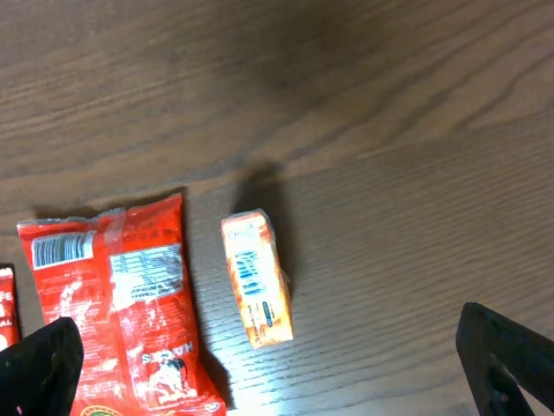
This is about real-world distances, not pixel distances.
How far off is point x=306, y=190 from point x=278, y=340?
4.0 inches
Check which of point x=278, y=340 and point x=287, y=110 is farther from the camera.
point x=287, y=110
Quick one: depth of point x=306, y=190?
10.2 inches
which is nearer, point x=252, y=218 or point x=49, y=38
point x=252, y=218
Find the distance between point x=70, y=242 and point x=287, y=110.
6.6 inches
Along the viewing direction, how far away is point x=298, y=64?
10.2 inches
What's the distance from my viewpoint to point x=70, y=242?
9.1 inches
how far point x=49, y=38 from point x=298, y=64
7.0 inches
